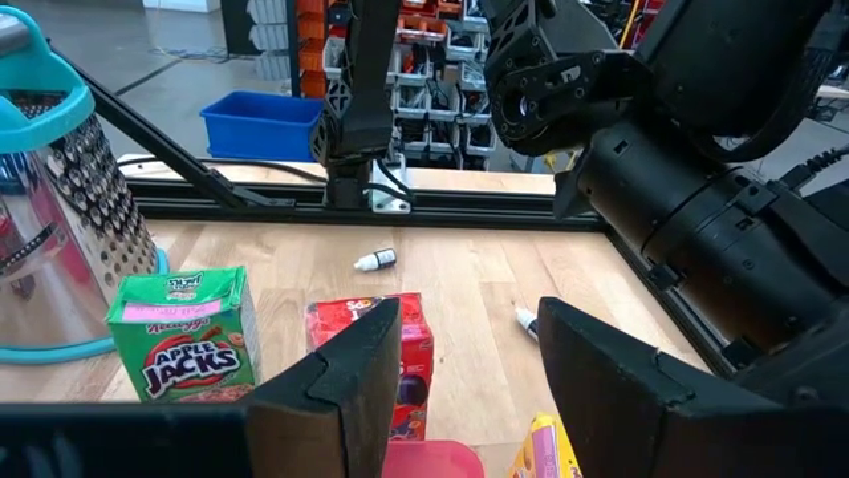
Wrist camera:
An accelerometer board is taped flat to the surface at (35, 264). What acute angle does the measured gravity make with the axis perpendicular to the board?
90 deg

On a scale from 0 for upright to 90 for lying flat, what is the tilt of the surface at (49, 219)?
2 deg

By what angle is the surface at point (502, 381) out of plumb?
90 deg

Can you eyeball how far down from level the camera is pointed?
35 deg

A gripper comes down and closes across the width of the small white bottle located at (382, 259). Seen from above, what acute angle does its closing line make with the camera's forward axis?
22 deg

